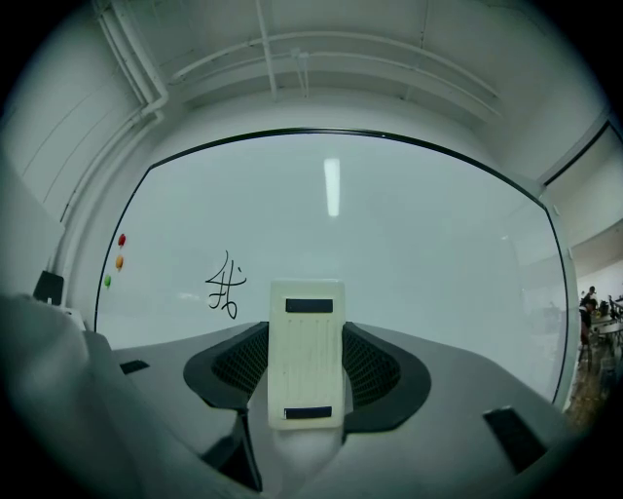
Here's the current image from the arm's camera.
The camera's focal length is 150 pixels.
Can you measure the spot at pixel (369, 272) to the spot at pixel (353, 225) in centimetres? Tell me briefly.

About 4.6 centimetres.

Can you measure the spot at pixel (192, 187) to the spot at pixel (200, 349) in centimetres? Tell me briefly.

About 23.1 centimetres.

Can you measure the spot at pixel (421, 142) to the spot at pixel (287, 376) in centimetres? Tell me briefly.

About 32.9 centimetres.

Which one's further back, the spot at pixel (425, 166) or the spot at pixel (369, 272)? Tell me briefly.

The spot at pixel (425, 166) lies farther out.

What's the distance from my viewpoint to the spot at pixel (353, 225) in centimetres? Tell me briefly.

About 13.4 centimetres.

Report the depth value at the spot at pixel (287, 376). (Unit: centimetres) Tell me briefly.

The depth is 7.6 centimetres.

Estimate the distance from the camera to the spot at pixel (421, 142). (Unit: centimetres) Tell me briefly.

The spot at pixel (421, 142) sits about 16.8 centimetres away.

What is the depth value of the spot at pixel (200, 349) in centimetres? Tell me briefly.

Estimated at 10.5 centimetres.

